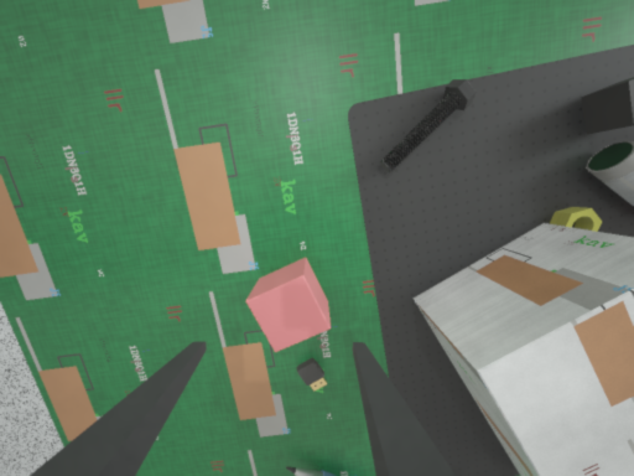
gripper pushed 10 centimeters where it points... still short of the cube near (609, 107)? no
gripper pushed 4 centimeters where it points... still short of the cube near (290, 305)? no
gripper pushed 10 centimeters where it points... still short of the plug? no
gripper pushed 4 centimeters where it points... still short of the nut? yes
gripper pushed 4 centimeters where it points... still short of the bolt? yes
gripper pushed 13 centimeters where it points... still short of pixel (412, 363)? no
